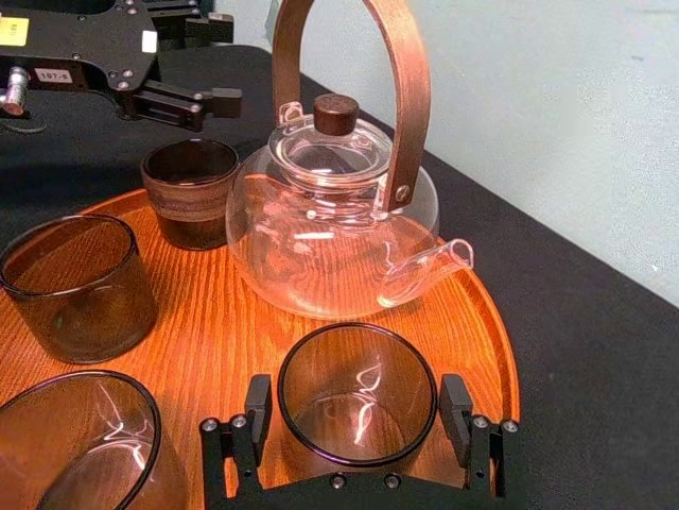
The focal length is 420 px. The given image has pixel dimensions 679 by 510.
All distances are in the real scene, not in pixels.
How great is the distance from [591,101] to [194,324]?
331 millimetres

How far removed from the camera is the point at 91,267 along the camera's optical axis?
0.873 feet

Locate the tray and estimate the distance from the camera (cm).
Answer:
(483, 320), 27.5 cm

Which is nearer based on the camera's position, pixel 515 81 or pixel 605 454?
pixel 605 454

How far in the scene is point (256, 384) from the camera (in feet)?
0.56

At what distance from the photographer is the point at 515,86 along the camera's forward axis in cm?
36.5

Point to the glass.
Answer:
(358, 384)

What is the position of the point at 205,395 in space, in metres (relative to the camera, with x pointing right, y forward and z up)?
(-0.074, 0.226, -0.073)

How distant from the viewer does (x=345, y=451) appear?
0.21 m

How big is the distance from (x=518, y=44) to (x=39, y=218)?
425 mm

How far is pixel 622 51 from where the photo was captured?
0.29 m

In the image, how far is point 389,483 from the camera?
0.13 metres

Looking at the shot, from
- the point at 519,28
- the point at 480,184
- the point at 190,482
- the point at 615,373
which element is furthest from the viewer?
the point at 480,184

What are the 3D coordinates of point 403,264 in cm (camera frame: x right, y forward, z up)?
(3.4, 23.1, -0.1)

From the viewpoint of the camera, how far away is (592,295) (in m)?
0.31

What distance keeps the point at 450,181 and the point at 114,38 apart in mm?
308

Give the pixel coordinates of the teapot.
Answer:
[337,227]

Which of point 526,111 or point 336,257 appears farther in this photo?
point 526,111

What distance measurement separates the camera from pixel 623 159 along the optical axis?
1.019ft

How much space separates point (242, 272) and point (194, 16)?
0.19 m
